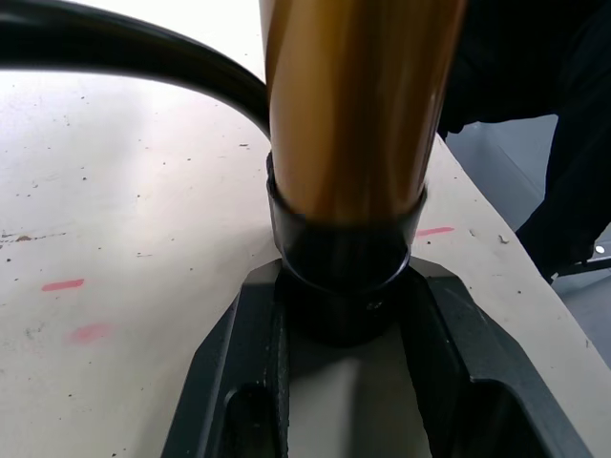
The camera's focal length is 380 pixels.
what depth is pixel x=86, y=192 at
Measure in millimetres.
About 125 mm.
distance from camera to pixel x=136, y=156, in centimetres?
About 13.8 cm.
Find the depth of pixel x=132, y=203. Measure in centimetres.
About 12.1 cm.
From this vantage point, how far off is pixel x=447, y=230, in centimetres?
About 11.2 cm.
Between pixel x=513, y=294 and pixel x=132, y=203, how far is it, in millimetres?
About 115 mm.
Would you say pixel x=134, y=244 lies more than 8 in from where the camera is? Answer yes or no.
No.
